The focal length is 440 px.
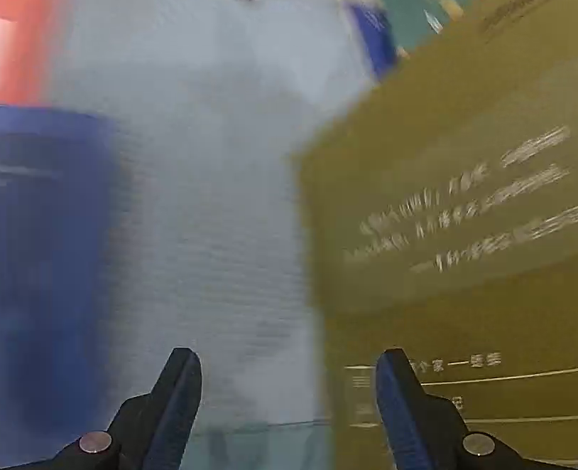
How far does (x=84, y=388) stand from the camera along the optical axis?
13.3 cm

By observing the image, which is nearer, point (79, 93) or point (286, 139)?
point (79, 93)

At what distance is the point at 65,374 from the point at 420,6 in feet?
1.22

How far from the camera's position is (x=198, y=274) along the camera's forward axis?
0.18m

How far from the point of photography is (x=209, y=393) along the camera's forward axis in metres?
0.17

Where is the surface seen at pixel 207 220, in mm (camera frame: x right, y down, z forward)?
(-35, -6, 187)

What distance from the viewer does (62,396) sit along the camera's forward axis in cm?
12.7

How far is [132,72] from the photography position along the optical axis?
7.35 inches

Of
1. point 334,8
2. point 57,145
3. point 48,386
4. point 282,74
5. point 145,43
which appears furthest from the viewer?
point 334,8

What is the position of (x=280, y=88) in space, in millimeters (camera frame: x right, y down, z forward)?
(-4, -81, 233)

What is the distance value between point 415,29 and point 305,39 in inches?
4.52

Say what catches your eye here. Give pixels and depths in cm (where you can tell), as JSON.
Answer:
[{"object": "olive-green book", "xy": [511, 285]}, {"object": "blue quilted table", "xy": [206, 143], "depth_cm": 19.8}]

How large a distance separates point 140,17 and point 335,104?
0.12 m

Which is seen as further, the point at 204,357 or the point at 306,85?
the point at 306,85

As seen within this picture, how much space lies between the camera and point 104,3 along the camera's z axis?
188 mm

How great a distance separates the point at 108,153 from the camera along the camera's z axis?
0.17 metres

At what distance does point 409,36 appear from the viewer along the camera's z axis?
1.004ft

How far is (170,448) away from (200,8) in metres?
0.22
